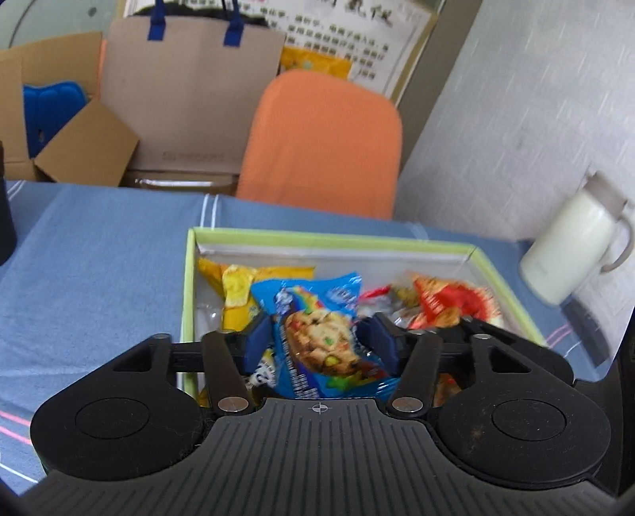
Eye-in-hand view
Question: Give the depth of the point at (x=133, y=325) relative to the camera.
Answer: 20.1 centimeters.

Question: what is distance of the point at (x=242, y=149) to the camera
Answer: 69.2 centimeters.

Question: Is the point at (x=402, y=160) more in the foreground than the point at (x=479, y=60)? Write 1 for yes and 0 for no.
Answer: 0

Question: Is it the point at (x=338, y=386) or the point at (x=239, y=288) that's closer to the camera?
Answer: The point at (x=338, y=386).

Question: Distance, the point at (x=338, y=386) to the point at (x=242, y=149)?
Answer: 67.3 centimeters.

